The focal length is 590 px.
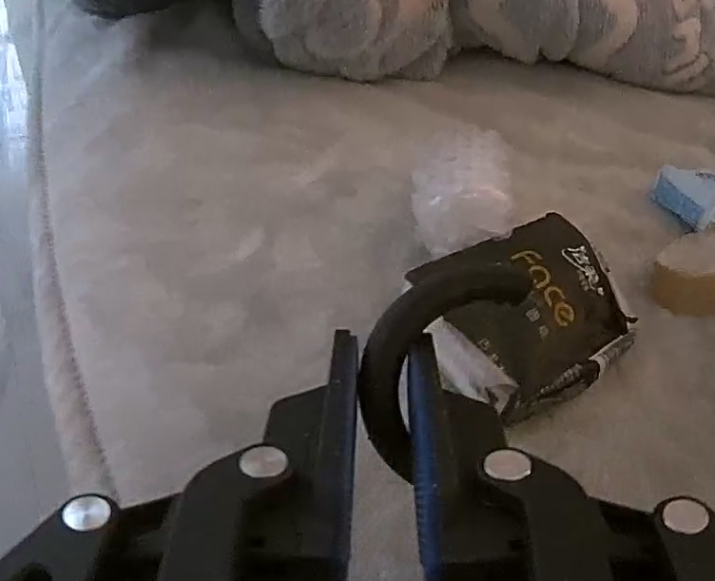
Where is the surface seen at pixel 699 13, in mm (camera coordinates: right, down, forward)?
(234, -181, 315)

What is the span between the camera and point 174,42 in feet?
0.95

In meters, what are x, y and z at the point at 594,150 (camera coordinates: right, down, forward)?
(0.126, -0.071, 0.285)

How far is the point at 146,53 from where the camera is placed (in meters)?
0.28

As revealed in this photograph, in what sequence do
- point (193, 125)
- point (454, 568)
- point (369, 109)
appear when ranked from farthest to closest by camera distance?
point (369, 109)
point (193, 125)
point (454, 568)

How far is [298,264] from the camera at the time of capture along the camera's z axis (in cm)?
20.3

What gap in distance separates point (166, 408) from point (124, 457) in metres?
0.02

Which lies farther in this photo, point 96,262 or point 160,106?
point 160,106

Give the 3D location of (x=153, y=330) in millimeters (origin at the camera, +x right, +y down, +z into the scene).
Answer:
(-67, 15, 186)

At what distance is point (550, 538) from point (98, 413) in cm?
15.3

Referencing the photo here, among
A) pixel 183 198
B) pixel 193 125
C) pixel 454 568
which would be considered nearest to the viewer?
pixel 454 568

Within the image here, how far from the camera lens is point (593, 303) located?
188 mm

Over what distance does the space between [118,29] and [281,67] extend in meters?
0.11

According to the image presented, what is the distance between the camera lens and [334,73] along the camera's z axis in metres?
0.29

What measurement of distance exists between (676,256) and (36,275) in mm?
258

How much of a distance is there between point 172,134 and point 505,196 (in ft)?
0.48

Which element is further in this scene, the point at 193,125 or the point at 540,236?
the point at 193,125

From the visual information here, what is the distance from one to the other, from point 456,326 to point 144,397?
0.324 ft

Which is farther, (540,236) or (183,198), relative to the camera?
(183,198)

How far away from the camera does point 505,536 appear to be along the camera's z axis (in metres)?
0.07

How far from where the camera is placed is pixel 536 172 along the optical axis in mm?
263

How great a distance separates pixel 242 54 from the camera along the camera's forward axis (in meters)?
0.29

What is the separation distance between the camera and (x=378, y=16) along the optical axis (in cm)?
24.5
